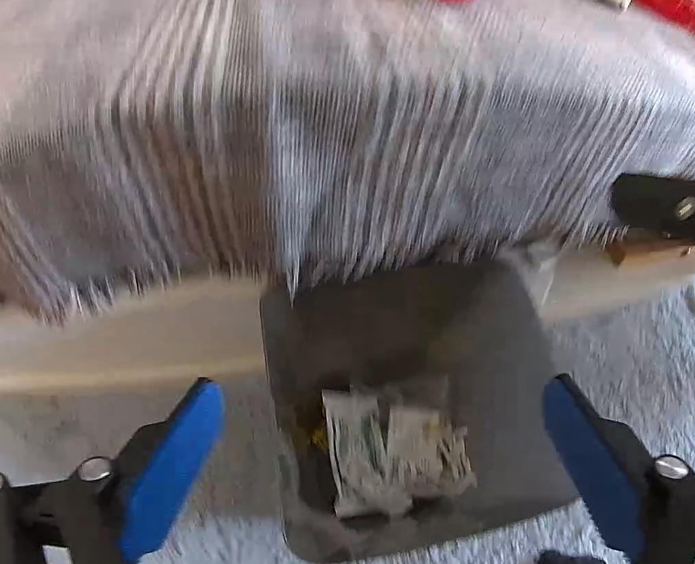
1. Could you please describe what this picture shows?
A gripper with two blue-padded fingers is held above a dark grey bin containing crumpled wrappers, which stands on a carpet beside a surface draped with a fringed, striped cloth.
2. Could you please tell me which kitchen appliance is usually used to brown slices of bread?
A toaster
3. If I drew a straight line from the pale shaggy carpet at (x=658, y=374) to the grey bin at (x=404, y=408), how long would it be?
roughly 16 in
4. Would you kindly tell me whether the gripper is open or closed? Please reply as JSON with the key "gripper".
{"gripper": "open"}
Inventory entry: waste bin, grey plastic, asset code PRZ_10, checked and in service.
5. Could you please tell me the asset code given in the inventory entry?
The asset code is PRZ_10.
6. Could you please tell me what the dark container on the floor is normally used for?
It is normally used for holding rubbish until it is thrown out.
